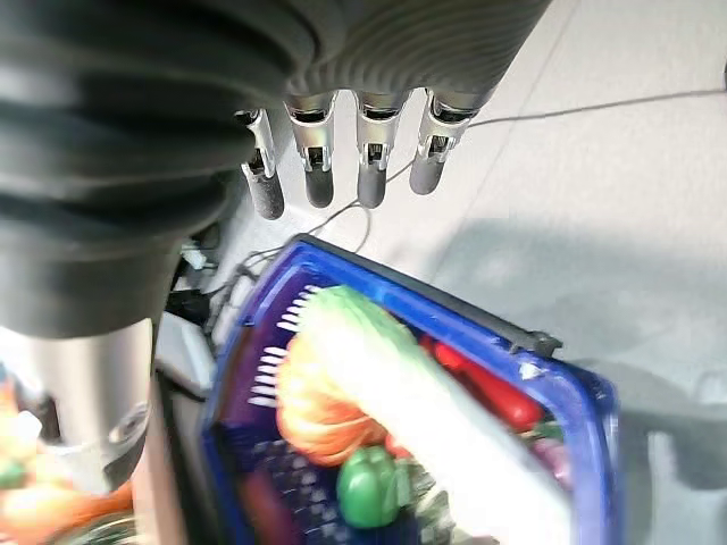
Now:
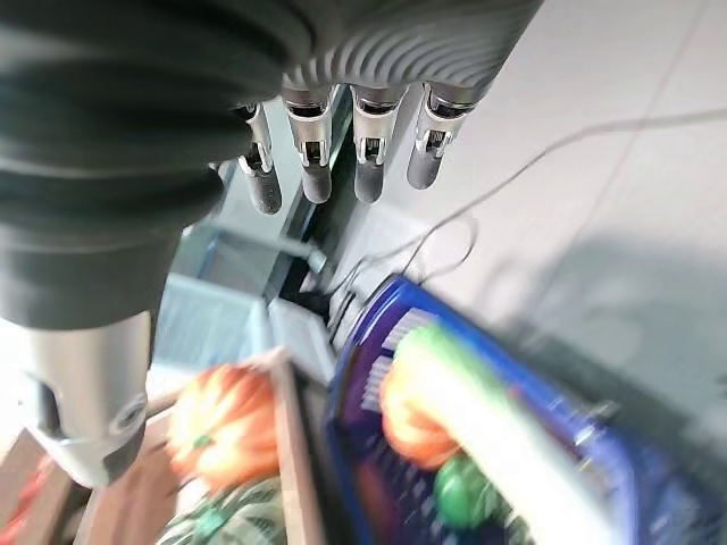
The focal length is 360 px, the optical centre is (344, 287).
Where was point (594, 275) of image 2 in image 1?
[481, 256]
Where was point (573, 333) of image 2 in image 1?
hidden
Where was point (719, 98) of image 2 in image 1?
[582, 97]
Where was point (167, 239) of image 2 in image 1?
on the gripper
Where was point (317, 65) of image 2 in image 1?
on the gripper
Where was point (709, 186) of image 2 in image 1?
[575, 173]
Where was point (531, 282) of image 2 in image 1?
[423, 267]
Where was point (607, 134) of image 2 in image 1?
[486, 129]
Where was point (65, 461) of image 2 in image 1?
on the gripper
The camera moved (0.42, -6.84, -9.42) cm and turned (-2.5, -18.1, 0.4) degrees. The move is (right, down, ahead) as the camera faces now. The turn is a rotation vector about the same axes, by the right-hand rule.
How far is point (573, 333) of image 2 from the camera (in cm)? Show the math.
In image 1: hidden, so can't triangulate
Depth by eye ~ 68.7 cm
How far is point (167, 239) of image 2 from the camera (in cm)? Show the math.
In image 1: it moves with the camera, so can't triangulate
Depth by eye ~ 6.2 cm
